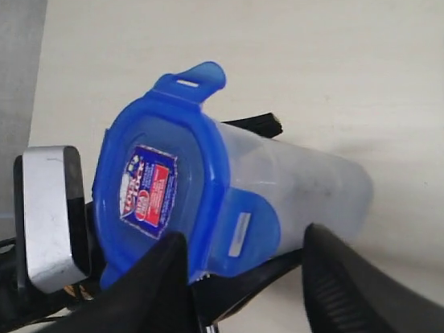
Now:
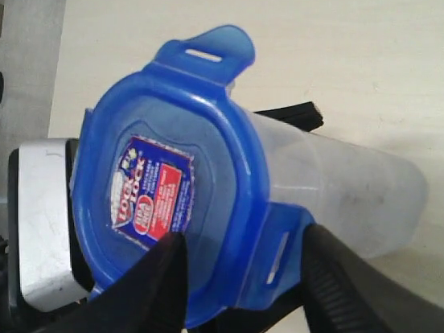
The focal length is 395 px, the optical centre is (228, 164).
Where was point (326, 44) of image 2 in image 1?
[286, 63]
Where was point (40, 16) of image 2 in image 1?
[12, 32]
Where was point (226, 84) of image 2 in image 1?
[200, 103]
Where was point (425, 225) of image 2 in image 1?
[372, 216]
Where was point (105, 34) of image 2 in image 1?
[84, 52]
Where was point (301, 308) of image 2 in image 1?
[272, 297]
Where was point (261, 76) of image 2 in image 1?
[231, 91]
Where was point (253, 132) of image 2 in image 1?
[219, 137]
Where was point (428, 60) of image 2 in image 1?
[370, 76]
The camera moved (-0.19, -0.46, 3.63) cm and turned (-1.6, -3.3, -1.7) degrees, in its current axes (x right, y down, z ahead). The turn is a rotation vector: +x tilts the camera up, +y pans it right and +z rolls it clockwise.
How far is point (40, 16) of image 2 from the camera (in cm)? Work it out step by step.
Match in image 1: (12, 32)
Lens distortion: small
Without the rotation = (12, 32) rotated by (1.6, 3.3, 1.7) degrees = (43, 18)
Shift in x = 43 - 40 = 3 px, too small to triangulate
Depth by eye ~ 211.2 cm
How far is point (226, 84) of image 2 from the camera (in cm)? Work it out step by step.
Match in image 1: (200, 103)
Lens distortion: small
Without the rotation = (200, 103) rotated by (1.6, 3.3, 1.7) degrees = (225, 91)
Shift in y = 91 - 84 = 7 px, too small to triangulate
Depth by eye ~ 11.7 cm
